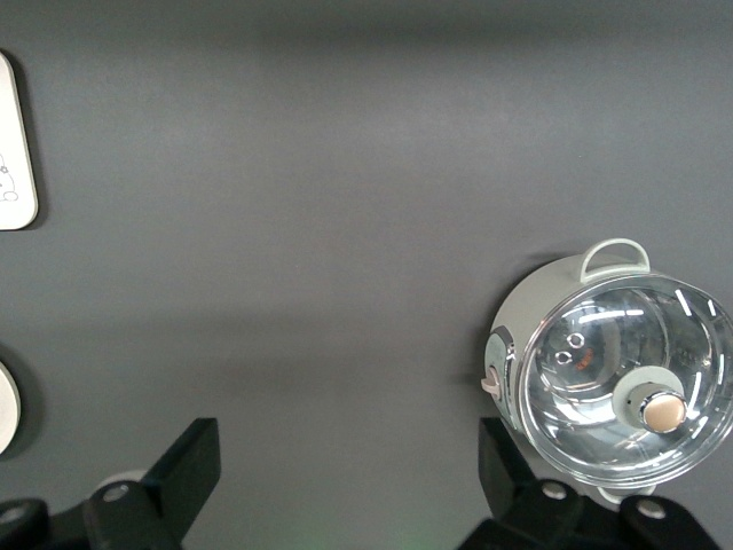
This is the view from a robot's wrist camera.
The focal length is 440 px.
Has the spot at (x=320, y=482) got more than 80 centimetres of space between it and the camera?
no
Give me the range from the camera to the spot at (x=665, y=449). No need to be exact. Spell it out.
fifty centimetres
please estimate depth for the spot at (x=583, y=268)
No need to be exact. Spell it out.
forty-seven centimetres
